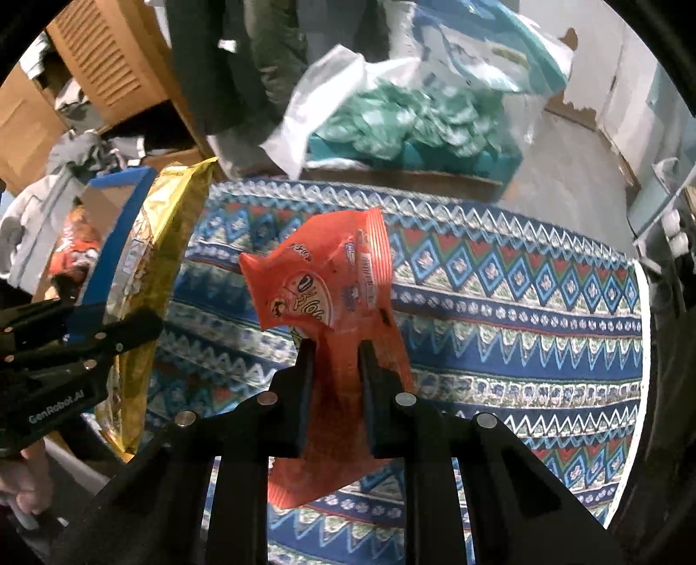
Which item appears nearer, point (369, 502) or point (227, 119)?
point (369, 502)

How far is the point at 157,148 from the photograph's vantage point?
2.606 feet

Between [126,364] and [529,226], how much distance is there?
0.381 metres

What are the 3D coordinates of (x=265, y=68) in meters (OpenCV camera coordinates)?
(-0.122, -0.361, 0.338)

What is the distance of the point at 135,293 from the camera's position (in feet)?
0.419

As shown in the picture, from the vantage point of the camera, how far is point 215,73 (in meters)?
0.377

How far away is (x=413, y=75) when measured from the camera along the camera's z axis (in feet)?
1.266

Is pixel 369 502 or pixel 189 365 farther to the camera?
pixel 189 365

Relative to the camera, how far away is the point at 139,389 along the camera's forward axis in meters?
0.134

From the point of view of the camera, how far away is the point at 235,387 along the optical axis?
23.7 centimetres

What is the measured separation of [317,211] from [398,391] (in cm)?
24.2

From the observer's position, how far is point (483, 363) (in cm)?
22.1

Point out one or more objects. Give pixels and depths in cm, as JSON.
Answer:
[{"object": "crumpled orange snack bag", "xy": [322, 283], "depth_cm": 11.0}, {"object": "yellow pack", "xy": [148, 270], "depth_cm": 13.3}, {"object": "cloth", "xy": [500, 304], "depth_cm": 23.7}]

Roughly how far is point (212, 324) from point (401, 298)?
0.196 metres

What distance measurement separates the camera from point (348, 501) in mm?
178

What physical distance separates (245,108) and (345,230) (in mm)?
512

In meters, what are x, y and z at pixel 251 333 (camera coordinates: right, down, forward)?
(-0.086, 0.052, 0.259)

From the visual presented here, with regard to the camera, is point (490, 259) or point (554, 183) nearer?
point (490, 259)
